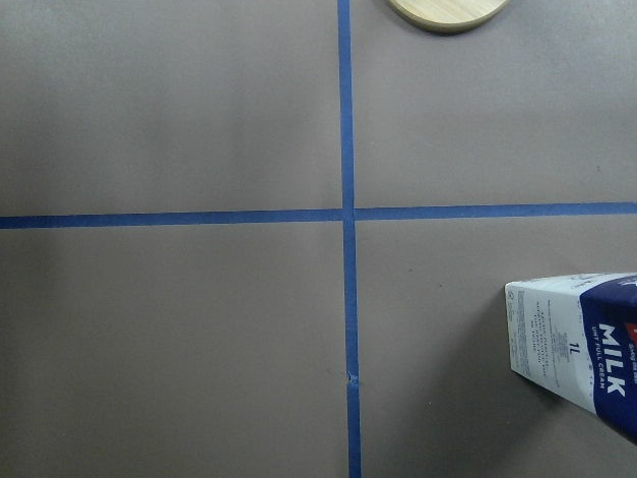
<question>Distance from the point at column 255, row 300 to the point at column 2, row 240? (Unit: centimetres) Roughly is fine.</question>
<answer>Roughly 21 centimetres</answer>
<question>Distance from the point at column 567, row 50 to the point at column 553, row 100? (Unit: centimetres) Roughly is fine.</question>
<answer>Roughly 4 centimetres</answer>
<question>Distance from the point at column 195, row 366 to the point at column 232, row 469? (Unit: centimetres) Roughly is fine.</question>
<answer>Roughly 9 centimetres</answer>
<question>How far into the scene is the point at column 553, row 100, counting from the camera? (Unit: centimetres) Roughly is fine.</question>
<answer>Roughly 39 centimetres</answer>
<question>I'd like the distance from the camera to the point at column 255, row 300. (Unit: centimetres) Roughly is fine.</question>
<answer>Roughly 38 centimetres</answer>
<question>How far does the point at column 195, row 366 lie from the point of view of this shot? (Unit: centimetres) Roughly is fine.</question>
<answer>Roughly 38 centimetres</answer>
